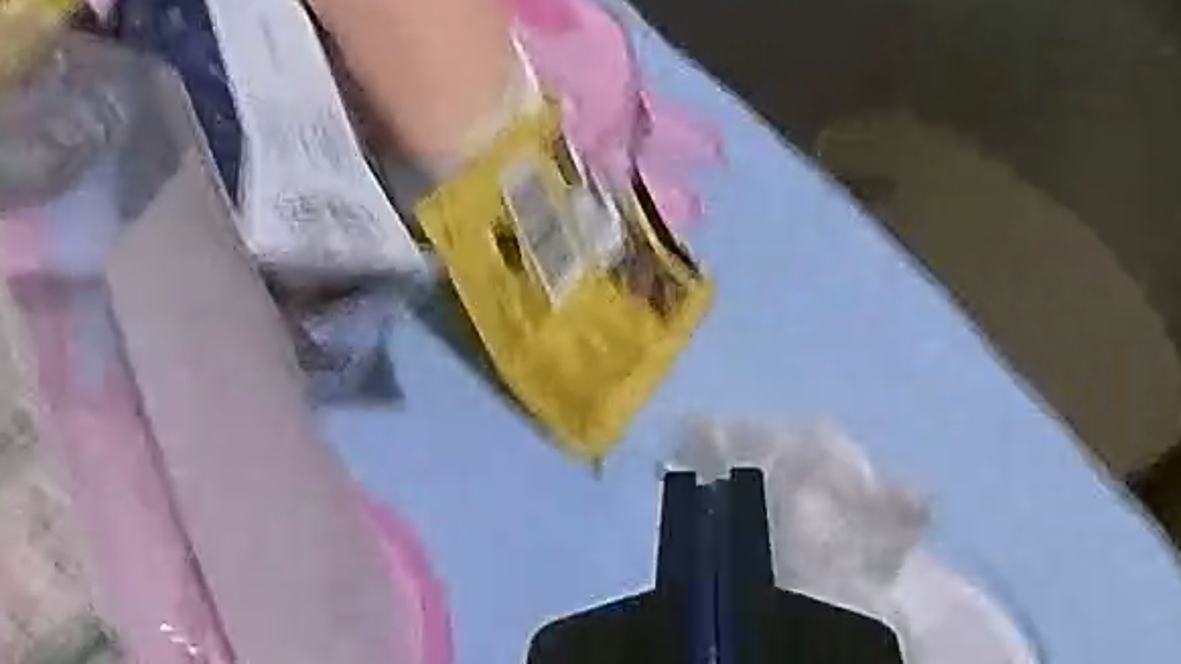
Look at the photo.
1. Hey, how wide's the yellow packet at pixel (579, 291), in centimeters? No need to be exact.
8 centimetres.
